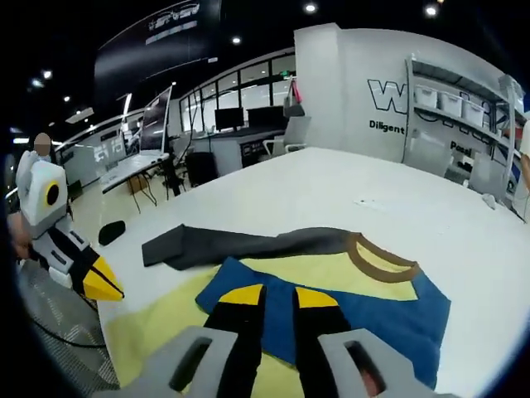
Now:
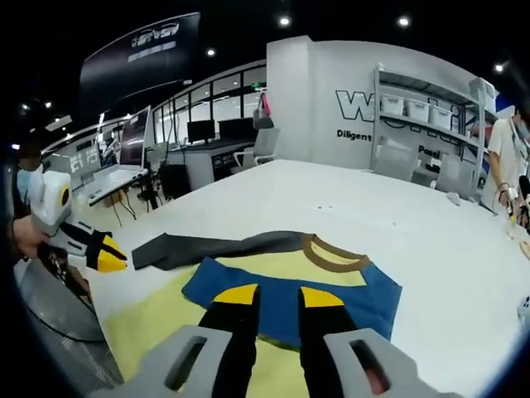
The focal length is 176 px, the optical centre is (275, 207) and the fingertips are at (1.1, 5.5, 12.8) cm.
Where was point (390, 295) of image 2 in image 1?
[439, 312]
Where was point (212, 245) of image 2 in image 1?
[239, 241]
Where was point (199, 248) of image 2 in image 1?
[222, 245]
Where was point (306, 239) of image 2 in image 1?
[351, 239]
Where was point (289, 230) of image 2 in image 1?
[331, 227]
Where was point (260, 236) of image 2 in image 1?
[297, 233]
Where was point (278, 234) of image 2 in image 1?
[318, 231]
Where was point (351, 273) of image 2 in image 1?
[401, 284]
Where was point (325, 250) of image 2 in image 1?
[373, 254]
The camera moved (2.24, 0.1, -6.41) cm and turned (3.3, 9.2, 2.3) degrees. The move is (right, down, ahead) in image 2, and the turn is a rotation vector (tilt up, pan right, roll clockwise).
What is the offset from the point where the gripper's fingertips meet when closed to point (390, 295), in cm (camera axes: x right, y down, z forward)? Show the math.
In image 1: (439, 312)
Lens distortion: too large to triangulate
Depth ~ 21.0 cm
Right of the camera ~ 18.3 cm
Down from the camera ~ 14.1 cm
From the fingertips = (right, down, depth) - fingertips = (18.3, 14.1, 21.0) - (1.1, 5.5, 12.8) = (17.2, 8.6, 8.2) cm
Between the fingers? no
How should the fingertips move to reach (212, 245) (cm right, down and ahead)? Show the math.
In image 1: (239, 241)
Lens distortion: too large to triangulate
Depth ~ 34.0 cm
Right of the camera ~ -13.0 cm
Down from the camera ~ 7.7 cm
From the fingertips = (right, down, depth) - fingertips = (-13.0, 7.7, 34.0) - (1.1, 5.5, 12.8) = (-14.1, 2.2, 21.2) cm
Between the fingers? no
